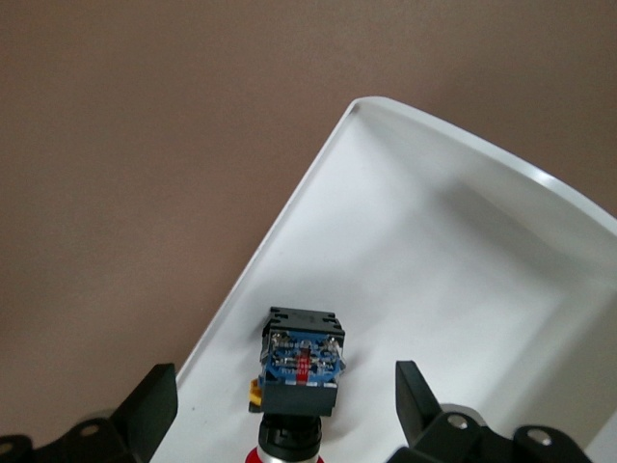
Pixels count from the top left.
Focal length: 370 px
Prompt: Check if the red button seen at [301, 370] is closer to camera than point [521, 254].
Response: Yes.

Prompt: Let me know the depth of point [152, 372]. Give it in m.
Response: Approx. 0.138 m.

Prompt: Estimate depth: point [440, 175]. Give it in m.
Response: Approx. 0.186 m.

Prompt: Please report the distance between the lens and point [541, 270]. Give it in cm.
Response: Approx. 19.4 cm.

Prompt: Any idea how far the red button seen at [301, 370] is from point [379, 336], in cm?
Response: Approx. 5.3 cm.

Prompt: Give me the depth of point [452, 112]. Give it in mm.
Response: Approx. 323 mm.

